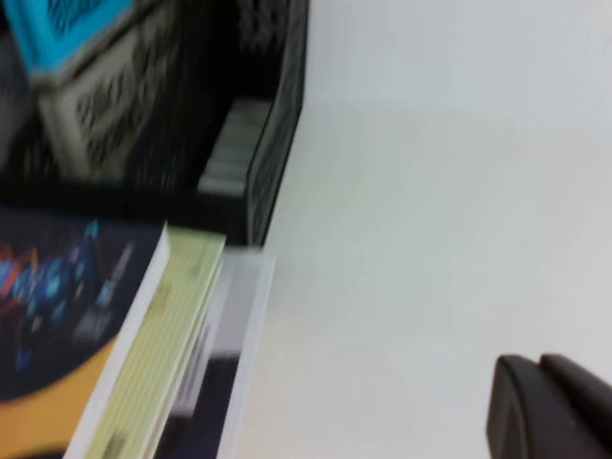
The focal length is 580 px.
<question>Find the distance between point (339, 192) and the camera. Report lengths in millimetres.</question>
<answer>538 millimetres</answer>
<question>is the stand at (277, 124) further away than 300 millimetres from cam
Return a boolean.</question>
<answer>True</answer>
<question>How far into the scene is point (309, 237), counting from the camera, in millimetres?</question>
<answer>495 millimetres</answer>
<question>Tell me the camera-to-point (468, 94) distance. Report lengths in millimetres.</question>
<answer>621 millimetres</answer>
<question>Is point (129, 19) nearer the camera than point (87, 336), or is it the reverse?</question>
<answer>Point (87, 336)</answer>
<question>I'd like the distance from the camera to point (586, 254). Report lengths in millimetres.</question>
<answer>494 millimetres</answer>
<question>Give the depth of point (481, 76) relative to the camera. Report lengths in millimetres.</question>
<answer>606 millimetres</answer>
